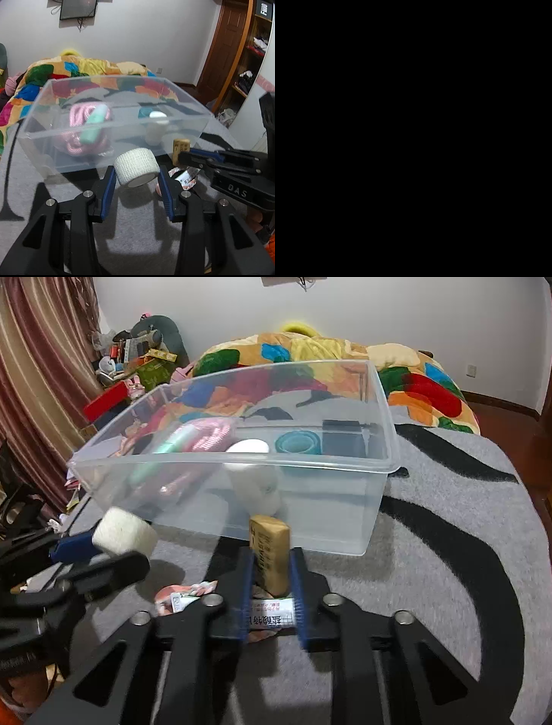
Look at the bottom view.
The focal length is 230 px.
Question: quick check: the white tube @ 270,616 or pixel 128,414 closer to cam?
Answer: the white tube @ 270,616

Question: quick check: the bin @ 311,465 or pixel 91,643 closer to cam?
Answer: the bin @ 311,465

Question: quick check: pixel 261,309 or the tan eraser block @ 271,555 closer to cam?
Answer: the tan eraser block @ 271,555

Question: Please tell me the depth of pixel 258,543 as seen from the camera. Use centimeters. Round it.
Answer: 12cm

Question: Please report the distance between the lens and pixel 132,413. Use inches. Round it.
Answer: 9in

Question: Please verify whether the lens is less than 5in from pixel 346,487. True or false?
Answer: true

